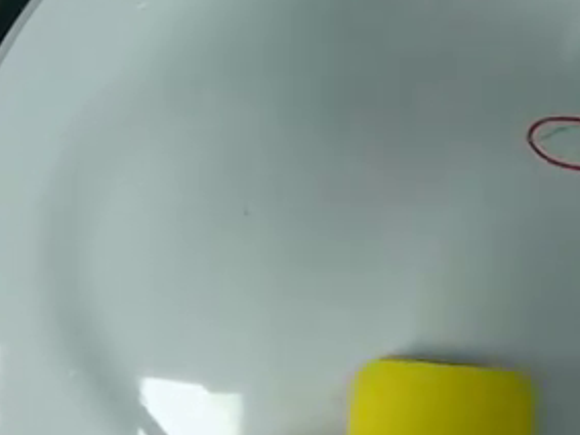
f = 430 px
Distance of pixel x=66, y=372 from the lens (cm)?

14.8

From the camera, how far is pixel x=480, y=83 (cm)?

15.9

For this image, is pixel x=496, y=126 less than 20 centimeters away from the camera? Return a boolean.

True

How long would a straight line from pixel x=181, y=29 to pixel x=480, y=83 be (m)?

0.144

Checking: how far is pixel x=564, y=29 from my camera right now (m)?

0.166

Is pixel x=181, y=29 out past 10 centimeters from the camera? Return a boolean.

True

